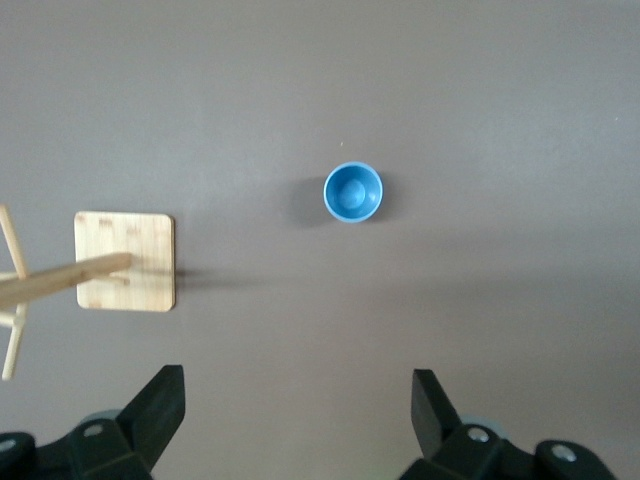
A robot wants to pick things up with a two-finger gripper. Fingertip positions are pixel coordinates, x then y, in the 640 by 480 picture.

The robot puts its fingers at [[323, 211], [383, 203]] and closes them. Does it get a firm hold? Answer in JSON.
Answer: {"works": true}

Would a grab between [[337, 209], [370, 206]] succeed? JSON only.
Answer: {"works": false, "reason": "too_narrow"}

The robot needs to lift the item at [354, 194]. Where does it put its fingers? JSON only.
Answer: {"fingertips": [[326, 211], [384, 195]]}

